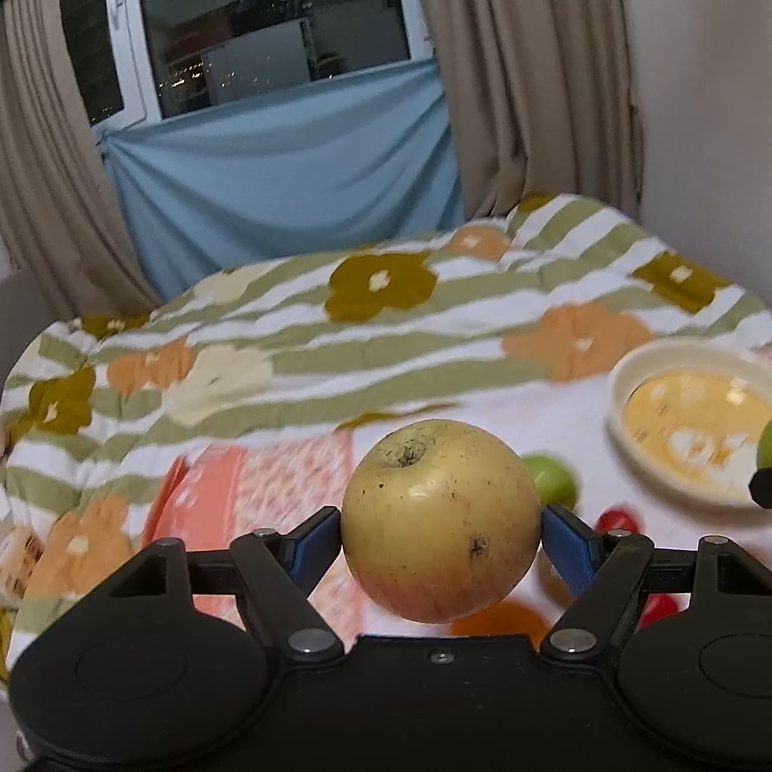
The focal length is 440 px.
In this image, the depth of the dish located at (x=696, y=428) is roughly 33.7 cm.
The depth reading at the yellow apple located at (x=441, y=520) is 12.3 cm.
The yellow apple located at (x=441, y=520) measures 6.5 cm across.
